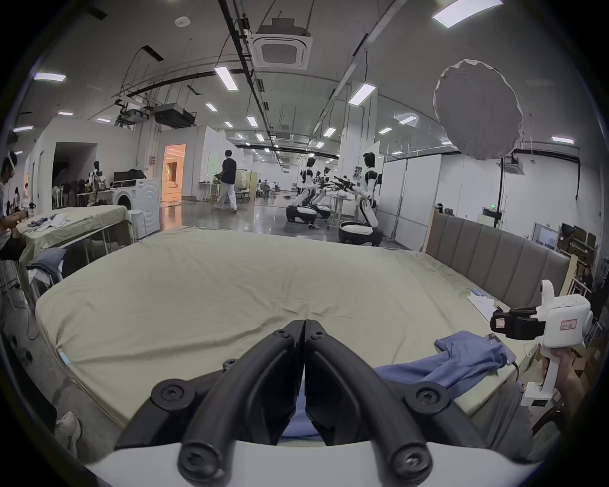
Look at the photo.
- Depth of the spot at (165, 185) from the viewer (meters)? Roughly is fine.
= 5.93
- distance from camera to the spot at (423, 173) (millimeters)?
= 2595
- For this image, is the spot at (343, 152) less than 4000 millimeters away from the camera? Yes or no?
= no
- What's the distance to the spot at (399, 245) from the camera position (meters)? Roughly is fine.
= 3.33
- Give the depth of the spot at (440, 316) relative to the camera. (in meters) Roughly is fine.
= 0.48
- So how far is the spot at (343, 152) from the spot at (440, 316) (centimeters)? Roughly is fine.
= 657
